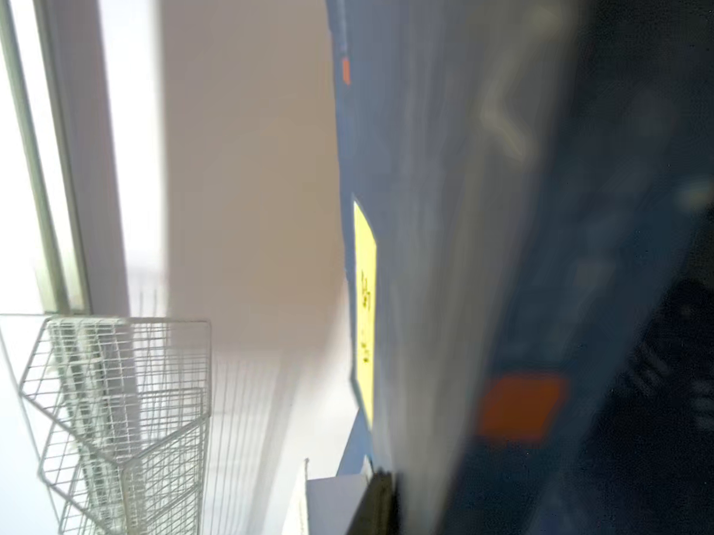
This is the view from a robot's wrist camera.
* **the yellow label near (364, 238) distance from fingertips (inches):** 3
